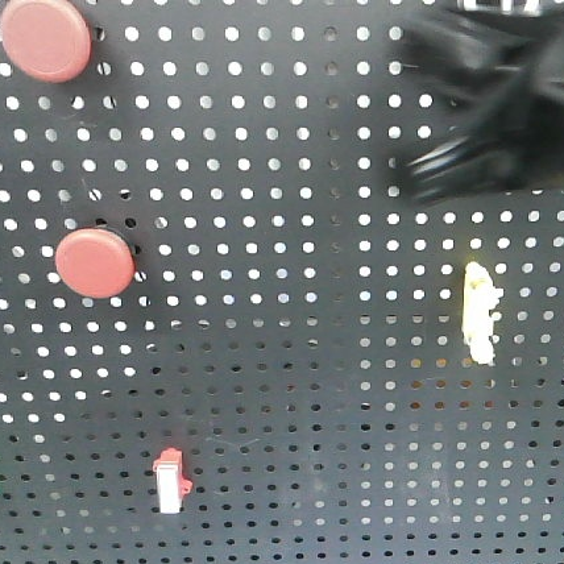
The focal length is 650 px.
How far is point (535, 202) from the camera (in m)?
0.358
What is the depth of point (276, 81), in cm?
32.4
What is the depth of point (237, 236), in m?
0.358
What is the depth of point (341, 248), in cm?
36.7
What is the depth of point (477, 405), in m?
0.415
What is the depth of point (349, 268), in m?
0.372
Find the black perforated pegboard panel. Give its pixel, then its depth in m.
(218, 356), 0.391 m
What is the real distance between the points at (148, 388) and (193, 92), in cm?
17.9
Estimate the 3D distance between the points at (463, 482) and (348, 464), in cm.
7.9
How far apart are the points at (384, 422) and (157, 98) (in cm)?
23.2
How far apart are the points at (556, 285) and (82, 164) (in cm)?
27.1
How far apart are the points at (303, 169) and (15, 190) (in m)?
0.153
